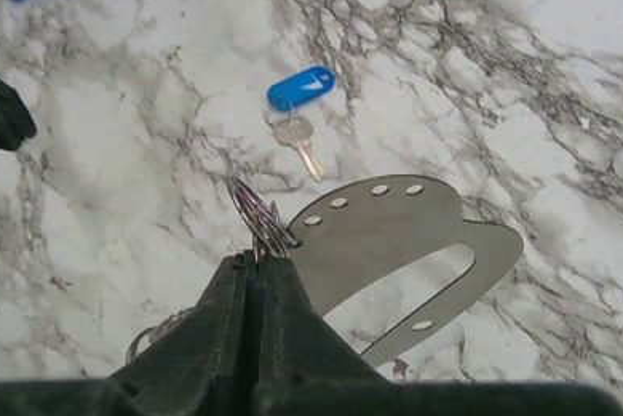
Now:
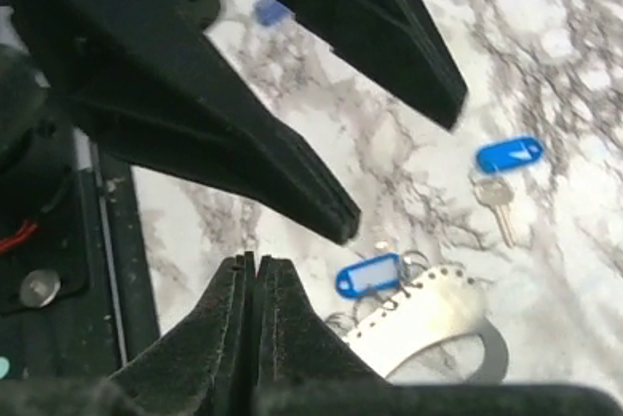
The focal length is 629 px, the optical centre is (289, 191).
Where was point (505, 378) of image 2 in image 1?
[338, 317]
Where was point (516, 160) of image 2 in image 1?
[310, 92]
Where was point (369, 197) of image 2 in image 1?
[164, 163]
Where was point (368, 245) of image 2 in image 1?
[169, 215]
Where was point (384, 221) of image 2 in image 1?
[183, 185]
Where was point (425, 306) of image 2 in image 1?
hidden
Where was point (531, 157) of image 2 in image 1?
[324, 86]
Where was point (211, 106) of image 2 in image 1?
moved
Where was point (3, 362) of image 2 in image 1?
out of view
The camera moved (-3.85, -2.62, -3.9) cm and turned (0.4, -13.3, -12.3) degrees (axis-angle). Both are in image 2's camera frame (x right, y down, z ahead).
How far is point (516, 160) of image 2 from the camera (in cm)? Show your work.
In image 1: (310, 92)
Lens distortion: small
With the camera's turn undone = (310, 92) rotated by (-0.4, 13.3, 12.3) degrees = (480, 116)
Disparity in y = 116 - 160 = -44 px
Pixels from centre = 116 - 191 = -75 px
Depth = (focal length * move down - pixels from centre * move ahead) / disparity = (629 * (-2.62) - (-75) * (-3.9)) / (-44) = (-1647.98 - 292.5) / (-44) = -1940.48 / (-44) = 44.1 cm
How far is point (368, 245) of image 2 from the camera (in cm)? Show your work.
In image 1: (169, 215)
Lens distortion: small
With the camera's turn undone = (169, 215) rotated by (-0.4, 13.3, 12.3) degrees = (313, 209)
Disparity in x = 313 - 368 = -55 px
Pixels from centre = 313 - 289 = 24 px
Depth = (focal length * move right - pixels from centre * move ahead) / disparity = (629 * (-3.85) - 24 * (-3.9)) / (-55) = (-2421.65 - (-93.6)) / (-55) = -2328.05 / (-55) = 42.3 cm
